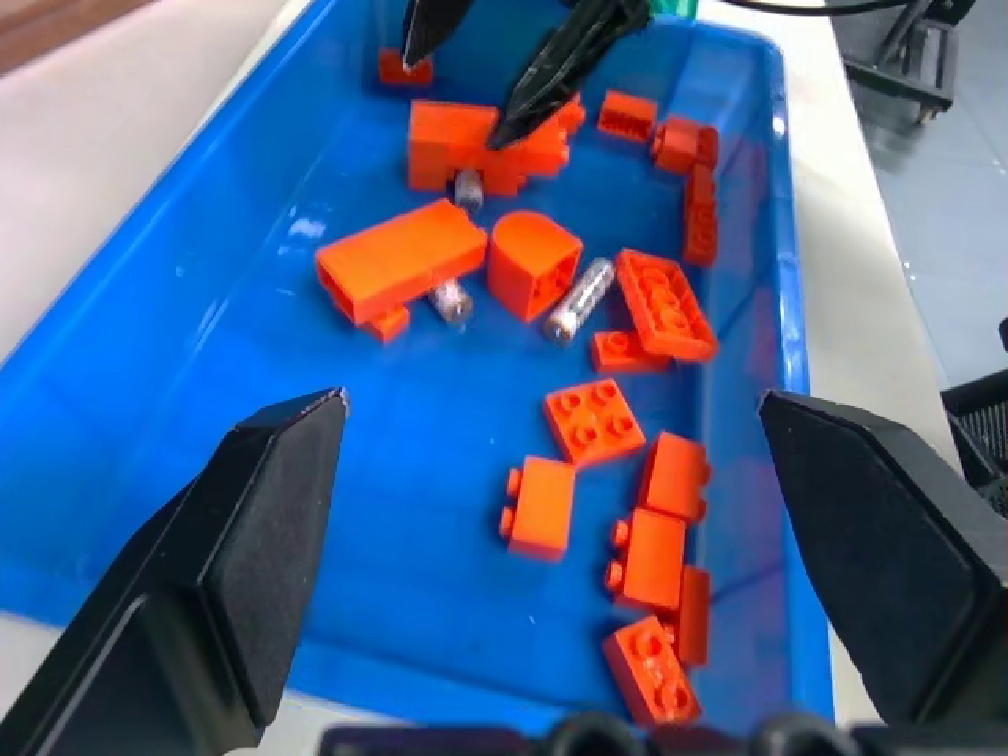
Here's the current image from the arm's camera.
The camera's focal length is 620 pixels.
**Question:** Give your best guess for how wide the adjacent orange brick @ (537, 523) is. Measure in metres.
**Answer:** 0.018 metres wide.

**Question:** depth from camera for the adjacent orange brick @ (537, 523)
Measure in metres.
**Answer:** I'd say 0.201 metres.

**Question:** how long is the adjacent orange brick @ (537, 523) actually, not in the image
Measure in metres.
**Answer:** It's about 0.032 metres long.

